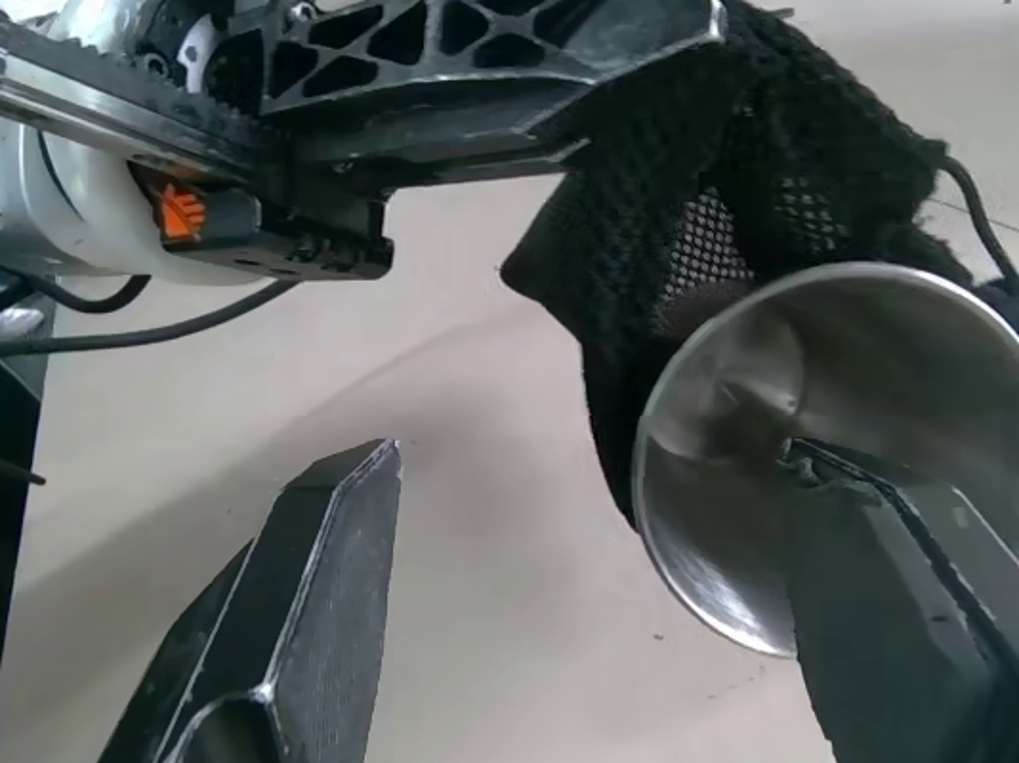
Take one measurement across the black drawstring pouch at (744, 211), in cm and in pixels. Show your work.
Physical size ≈ 5.4 cm
Edges: (569, 330), (891, 112)
Size in pixels = √((891 − 569)² + (330 − 112)²) = 389 px
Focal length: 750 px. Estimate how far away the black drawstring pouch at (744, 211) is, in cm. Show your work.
Depth = focal length × physical size ÷ size in pixels = 750 × 5.4 ÷ 389 = 10.4 cm
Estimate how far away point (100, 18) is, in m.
0.14
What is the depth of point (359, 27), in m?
0.11
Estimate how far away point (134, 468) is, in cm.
32.4
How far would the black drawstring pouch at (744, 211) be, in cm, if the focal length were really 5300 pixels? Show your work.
Depth = focal length × physical size ÷ size in pixels = 5300 × 5.4 ÷ 389 = 73.6 cm
